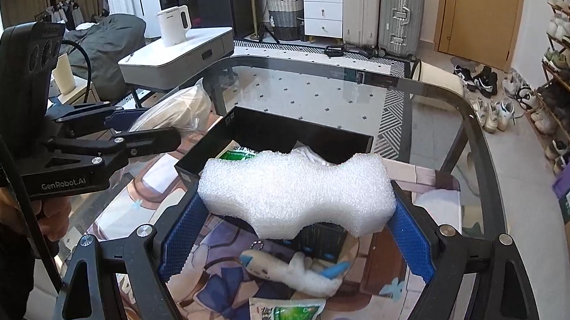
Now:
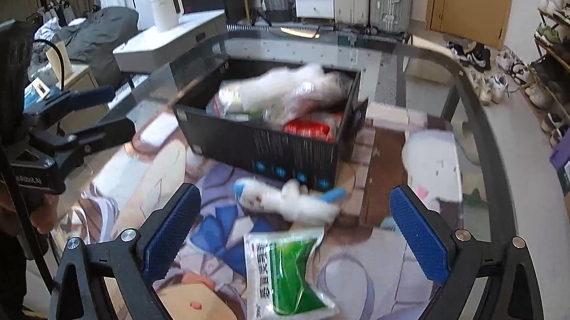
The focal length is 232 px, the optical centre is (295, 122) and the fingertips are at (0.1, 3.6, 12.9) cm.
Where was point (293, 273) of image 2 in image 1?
out of view
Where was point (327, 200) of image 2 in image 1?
[330, 276]
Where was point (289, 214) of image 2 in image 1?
[294, 286]
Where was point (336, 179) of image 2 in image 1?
[340, 254]
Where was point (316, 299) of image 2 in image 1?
out of view
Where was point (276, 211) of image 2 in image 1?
[281, 281]
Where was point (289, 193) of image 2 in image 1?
[295, 269]
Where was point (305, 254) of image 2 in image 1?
out of view
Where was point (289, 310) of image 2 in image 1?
out of view
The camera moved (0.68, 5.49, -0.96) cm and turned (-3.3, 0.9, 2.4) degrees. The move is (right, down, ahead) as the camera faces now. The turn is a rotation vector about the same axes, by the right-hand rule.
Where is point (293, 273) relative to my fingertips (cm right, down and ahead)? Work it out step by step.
Match in image 1: out of view, so can't triangulate
Depth ≈ 14.2 cm
Right of the camera ≈ -0.2 cm
Down from the camera ≈ 11.0 cm
Offset = (right, down, depth) - fingertips = (-0.2, 11.0, 14.2) - (0.1, 3.6, 12.9) = (-0.3, 7.4, 1.3) cm
Between the fingers? no
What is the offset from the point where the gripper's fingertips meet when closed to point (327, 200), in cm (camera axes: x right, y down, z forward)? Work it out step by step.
Match in image 1: (330, 276)
Lens distortion: too large to triangulate
Depth ≈ 18.0 cm
Right of the camera ≈ 2.6 cm
Down from the camera ≈ 6.3 cm
Offset = (right, down, depth) - fingertips = (2.6, 6.3, 18.0) - (0.1, 3.6, 12.9) = (2.5, 2.7, 5.1) cm
Between the fingers? no
